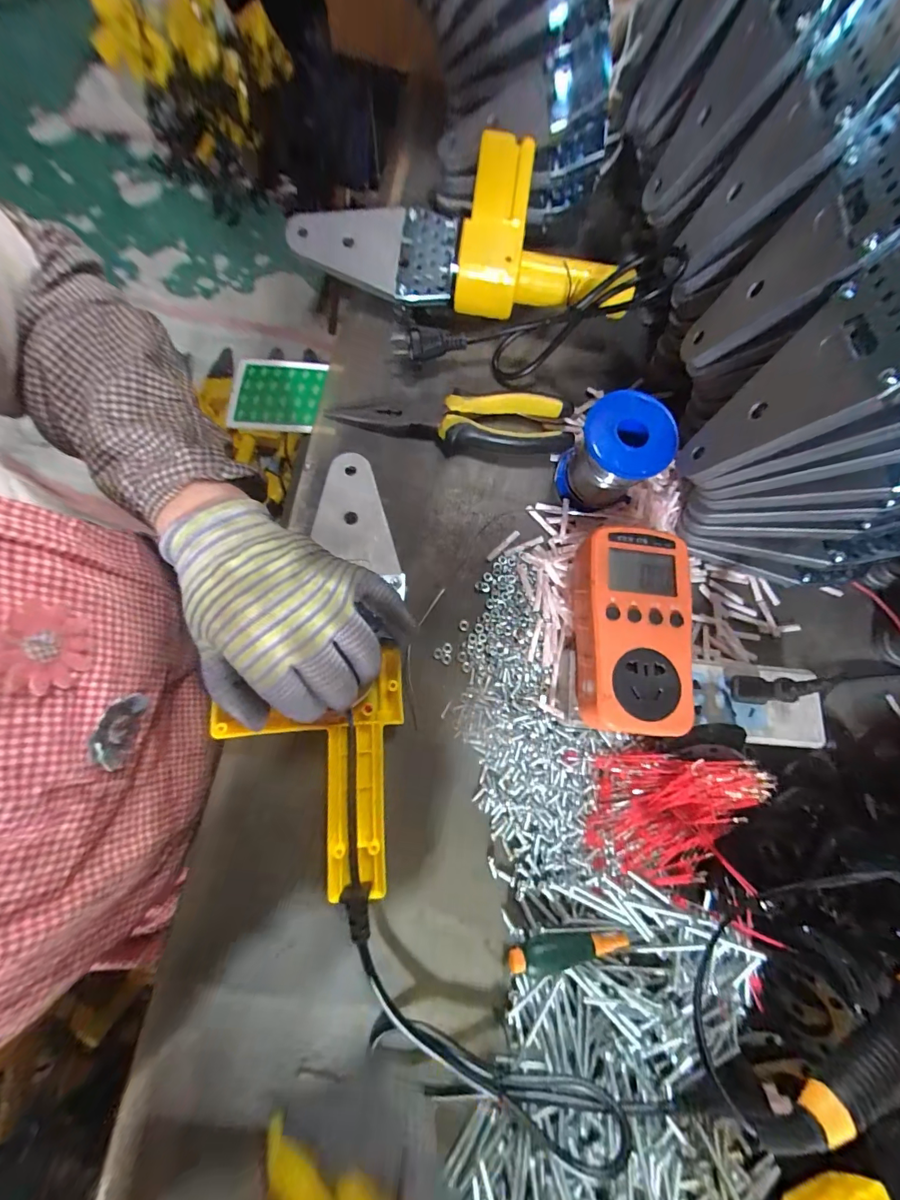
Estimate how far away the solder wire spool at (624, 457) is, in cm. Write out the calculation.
Edges: (649, 394), (584, 511)
Real size across the view ≈ 9.7 cm
Apparent size = √((649 − 584)² + (511 − 394)²) = 134 px
Focal length ≈ 410 px
Distance = focal length × real size / apparent size = 410 × 9.7 / 134 = 29.7 cm
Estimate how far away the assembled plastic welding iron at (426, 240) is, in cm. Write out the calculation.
Edges: (290, 250), (535, 141)
Real size across the view ≈ 21.5 cm
Apparent size = √((535 − 290)² + (250 − 141)²) = 268 px
Distance = focal length × real size / apparent size = 410 × 21.5 / 268 = 32.9 cm
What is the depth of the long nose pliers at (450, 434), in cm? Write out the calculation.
Edges: (329, 415), (573, 413)
Real size across the view ≈ 19.2 cm
Apparent size = √((573 − 329)² + (415 − 413)²) = 244 px
Distance = focal length × real size / apparent size = 410 × 19.2 / 244 = 32.3 cm
